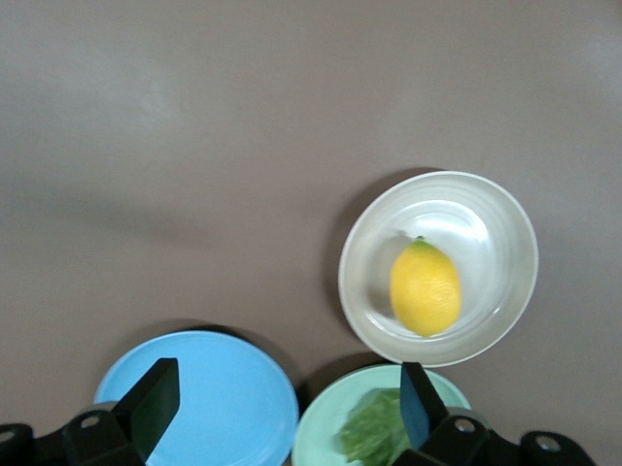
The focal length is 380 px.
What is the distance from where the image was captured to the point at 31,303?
0.358 m

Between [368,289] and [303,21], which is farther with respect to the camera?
[368,289]

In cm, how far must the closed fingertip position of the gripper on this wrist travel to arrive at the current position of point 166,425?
5.2

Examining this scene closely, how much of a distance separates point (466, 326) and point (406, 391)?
0.281 meters

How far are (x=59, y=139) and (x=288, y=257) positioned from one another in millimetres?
230

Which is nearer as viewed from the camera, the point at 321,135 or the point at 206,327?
the point at 321,135

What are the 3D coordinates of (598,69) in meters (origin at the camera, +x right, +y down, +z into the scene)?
(0.271, -0.161, 0.357)

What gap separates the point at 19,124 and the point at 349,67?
0.293m

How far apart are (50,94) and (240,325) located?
0.882 feet

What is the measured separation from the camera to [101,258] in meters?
0.355

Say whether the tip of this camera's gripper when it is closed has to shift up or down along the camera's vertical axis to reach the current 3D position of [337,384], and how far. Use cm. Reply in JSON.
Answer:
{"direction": "down", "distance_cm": 8.9}

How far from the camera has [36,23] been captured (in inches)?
12.20

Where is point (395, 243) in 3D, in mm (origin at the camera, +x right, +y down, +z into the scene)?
(79, 6, 369)

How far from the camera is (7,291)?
35.4 cm

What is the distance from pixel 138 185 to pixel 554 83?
15.88 inches

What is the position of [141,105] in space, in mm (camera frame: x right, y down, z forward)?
(-152, -116, 330)

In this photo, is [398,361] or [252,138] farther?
[398,361]

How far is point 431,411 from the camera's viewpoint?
0.115 meters

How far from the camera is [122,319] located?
36.9 cm

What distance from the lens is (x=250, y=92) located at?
33.6cm

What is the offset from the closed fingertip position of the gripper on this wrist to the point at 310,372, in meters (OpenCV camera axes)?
(0.007, 0.081, 0.234)

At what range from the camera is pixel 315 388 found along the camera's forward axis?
0.403m

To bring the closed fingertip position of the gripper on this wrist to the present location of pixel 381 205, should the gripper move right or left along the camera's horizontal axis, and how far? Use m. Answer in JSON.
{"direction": "right", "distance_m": 0.073}

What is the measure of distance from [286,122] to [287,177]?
49 mm

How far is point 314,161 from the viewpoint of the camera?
1.160 feet
